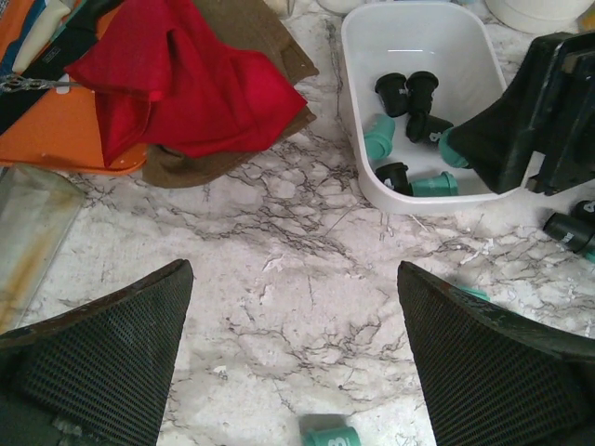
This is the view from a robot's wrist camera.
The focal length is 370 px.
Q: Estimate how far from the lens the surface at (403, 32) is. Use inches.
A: Roughly 17.2 in from the viewpoint.
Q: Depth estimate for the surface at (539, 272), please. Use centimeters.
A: Looks like 37.3 cm.
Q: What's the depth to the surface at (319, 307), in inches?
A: The camera is 13.9 in from the surface at (319, 307).
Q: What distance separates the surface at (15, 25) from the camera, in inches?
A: Estimated at 17.6 in.
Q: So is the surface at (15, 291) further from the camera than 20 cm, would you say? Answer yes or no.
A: Yes
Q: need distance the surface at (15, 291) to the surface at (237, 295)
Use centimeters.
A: Around 21.2 cm, point to point.
